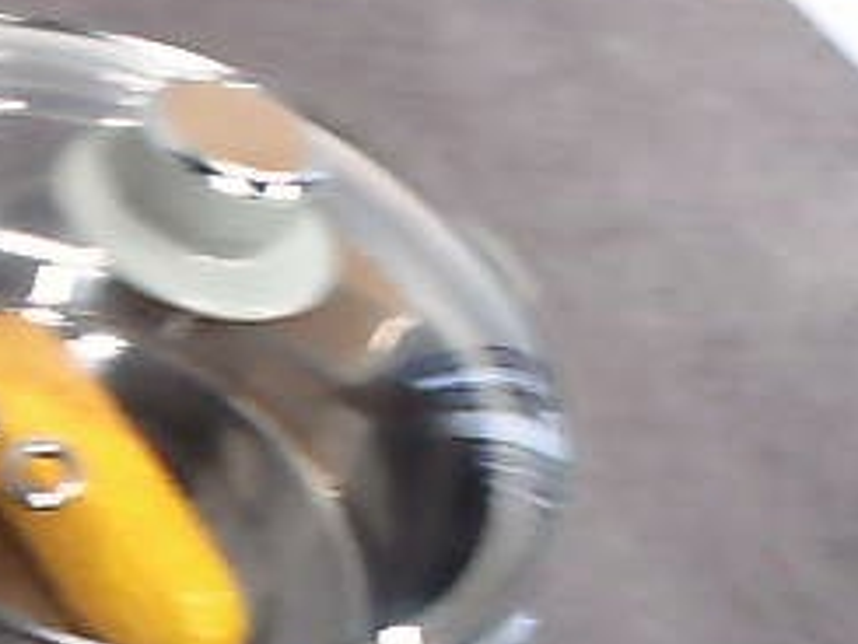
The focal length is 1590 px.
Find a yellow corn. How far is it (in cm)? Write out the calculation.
Location: (138, 575)
Opposite edges: (21, 543), (152, 449)
Apparent size = sqrt((152 - 21)^2 + (543 - 449)^2) = 161 px
Real size ≈ 4.5 cm
Distance = focal length * real size / apparent size = 1590 * 4.5 / 161 = 44.4 cm
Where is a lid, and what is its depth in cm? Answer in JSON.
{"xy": [113, 365], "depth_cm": 48.6}
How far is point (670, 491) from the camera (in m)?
0.689
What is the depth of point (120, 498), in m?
0.431
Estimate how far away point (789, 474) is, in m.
0.735
